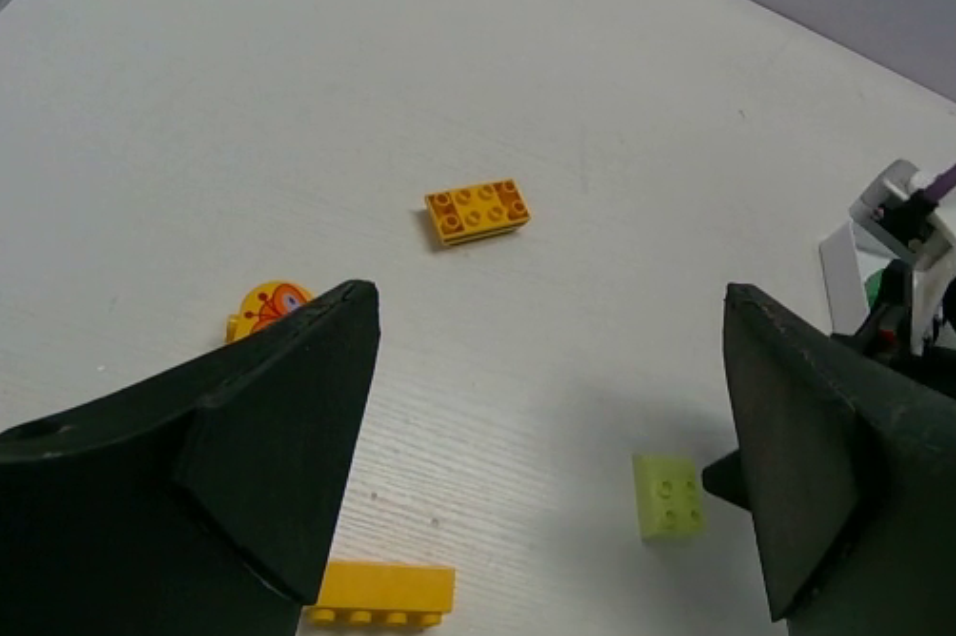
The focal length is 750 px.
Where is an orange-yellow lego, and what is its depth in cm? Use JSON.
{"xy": [362, 593], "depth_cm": 32.9}
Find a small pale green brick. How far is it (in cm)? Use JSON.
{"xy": [667, 482], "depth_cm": 43.1}
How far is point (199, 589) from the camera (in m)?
0.08
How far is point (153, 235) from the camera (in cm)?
40.3
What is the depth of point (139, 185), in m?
0.41
